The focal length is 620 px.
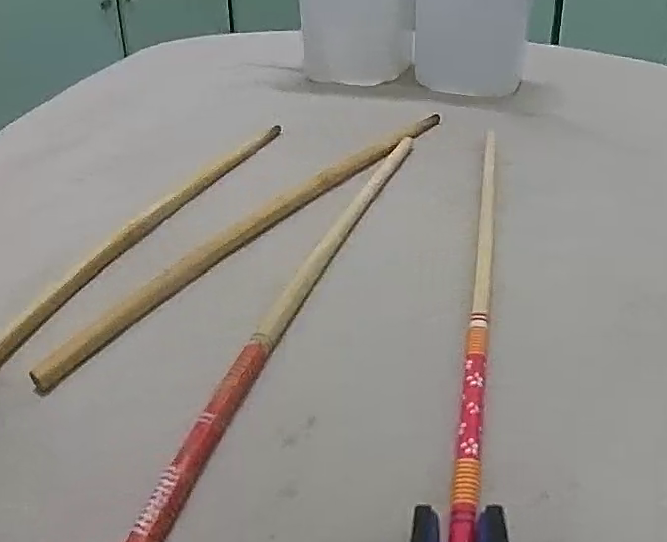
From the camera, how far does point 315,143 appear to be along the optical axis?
1.010 ft

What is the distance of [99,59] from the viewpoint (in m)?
1.561

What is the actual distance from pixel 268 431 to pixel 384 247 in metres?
0.090

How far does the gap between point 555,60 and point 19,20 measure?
4.624 ft

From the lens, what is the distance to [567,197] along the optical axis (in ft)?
0.809

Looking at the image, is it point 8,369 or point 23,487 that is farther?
point 8,369

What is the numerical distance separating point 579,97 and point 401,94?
114mm

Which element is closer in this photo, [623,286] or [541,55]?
[623,286]

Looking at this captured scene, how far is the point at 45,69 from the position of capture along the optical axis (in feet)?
4.745

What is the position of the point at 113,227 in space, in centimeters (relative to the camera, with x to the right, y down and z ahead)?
(-9.5, -2.1, 25.4)

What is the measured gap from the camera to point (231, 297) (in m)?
0.202

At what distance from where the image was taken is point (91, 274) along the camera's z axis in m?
0.222

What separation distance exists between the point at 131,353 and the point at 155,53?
0.440 meters

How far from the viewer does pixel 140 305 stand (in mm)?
198

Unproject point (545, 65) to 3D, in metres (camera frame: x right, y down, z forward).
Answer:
(0.151, -0.160, 0.430)

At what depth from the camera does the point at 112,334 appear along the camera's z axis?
19.1 cm

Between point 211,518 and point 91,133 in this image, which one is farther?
point 91,133

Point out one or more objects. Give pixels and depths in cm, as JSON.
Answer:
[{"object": "flowered chopstick", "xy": [474, 364], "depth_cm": 16.0}]
